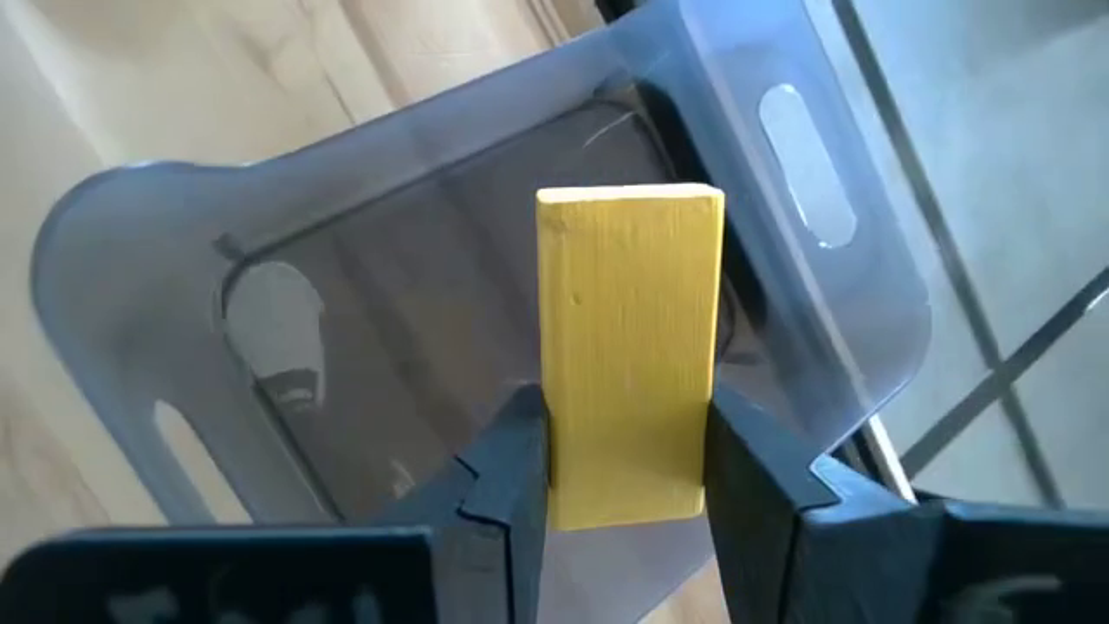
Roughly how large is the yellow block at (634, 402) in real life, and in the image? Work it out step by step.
True span ≈ 5.9 cm
Edges: (630, 187), (637, 521)
Span in pixels = √((637 - 630)² + (521 - 187)²) = 334 px
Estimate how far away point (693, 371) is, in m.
0.095
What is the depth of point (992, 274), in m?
1.856
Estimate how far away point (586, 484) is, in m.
0.099
